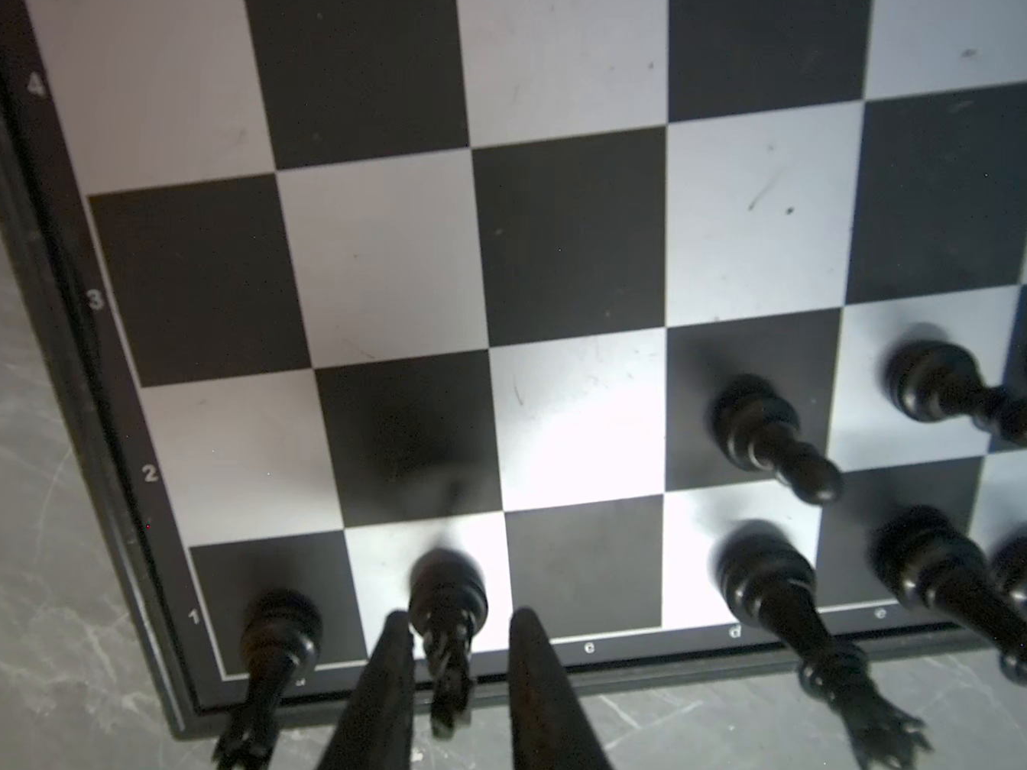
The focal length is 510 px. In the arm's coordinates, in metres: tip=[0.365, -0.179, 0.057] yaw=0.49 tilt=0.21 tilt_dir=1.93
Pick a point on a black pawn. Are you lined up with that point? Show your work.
Black pawn: at (932, 373)
Going straight down, the gripper lands at: (456, 569)
Gap right in the picture ≈ 0.093 m
Gap up in the picture ≈ 0.043 m
Picture right, in the arm's axes = (cos(yaw), sin(yaw)) = (cos(0.49), sin(0.49)) = (0.882, 0.471)
Picture up, in the arm's axes = (-sin(yaw), cos(yaw)) = (-0.471, 0.882)
Move = gap right × picture right + gap up × picture up = 0.093 × (0.882, 0.471) + 0.043 × (-0.471, 0.882) = (0.062, 0.082) m
Target = tip + move = (0.365, -0.179) + (0.062, 0.082) = (0.427, -0.097) m
Length of the move = √(0.062² + 0.082²) = 0.103 m
Lined up (within 0.02 m)? 0.103 ≥ 0.02, so no
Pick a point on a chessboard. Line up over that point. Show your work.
Chessboard: at (432, 179)
Going straight down, the gripper lands at: (456, 569)
Gap right in the picture ≈ -0.004 m
Gap up in the picture ≈ 0.078 m
Picture right, in the arm's axes = (cos(yaw), sin(yaw)) = (cos(0.49), sin(0.49)) = (0.882, 0.471)
Picture up, in the arm's axes = (-sin(yaw), cos(yaw)) = (-0.471, 0.882)
Move = gap right × picture right + gap up × picture up = -0.004 × (0.882, 0.471) + 0.078 × (-0.471, 0.882) = (-0.040, 0.067) m
Target = tip + move = (0.365, -0.179) + (-0.040, 0.067) = (0.325, -0.112) m
Length of the move = √((-0.040)² + 0.067²) = 0.078 m
Lined up before the move (within 0.02 m)? 0.078 ≥ 0.02, so no
